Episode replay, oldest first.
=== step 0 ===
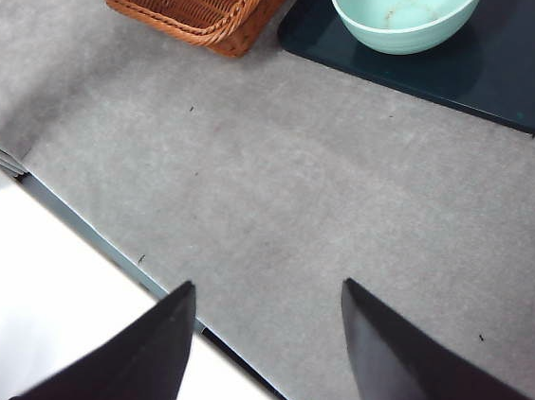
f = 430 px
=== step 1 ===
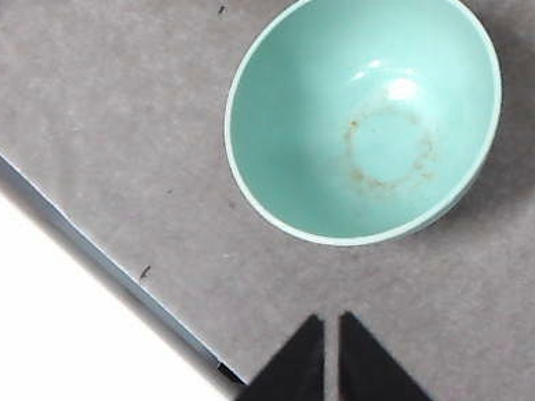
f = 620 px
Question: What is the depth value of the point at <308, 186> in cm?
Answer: 29.5 cm

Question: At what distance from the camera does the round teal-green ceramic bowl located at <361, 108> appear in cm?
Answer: 31.0 cm

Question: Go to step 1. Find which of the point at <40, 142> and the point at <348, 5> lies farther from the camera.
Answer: the point at <40, 142>

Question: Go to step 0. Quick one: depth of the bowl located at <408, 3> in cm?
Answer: 38.7 cm

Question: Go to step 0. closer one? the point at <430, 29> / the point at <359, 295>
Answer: the point at <359, 295>

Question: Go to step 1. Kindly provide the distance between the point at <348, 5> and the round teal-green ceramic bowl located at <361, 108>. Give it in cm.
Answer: 5.3 cm

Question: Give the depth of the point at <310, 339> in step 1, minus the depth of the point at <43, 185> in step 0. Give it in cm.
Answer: -35.7 cm

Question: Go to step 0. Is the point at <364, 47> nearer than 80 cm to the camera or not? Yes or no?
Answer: yes

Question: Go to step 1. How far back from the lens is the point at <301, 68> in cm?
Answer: 30.0 cm

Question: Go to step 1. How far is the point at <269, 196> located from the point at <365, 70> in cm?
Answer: 8.6 cm

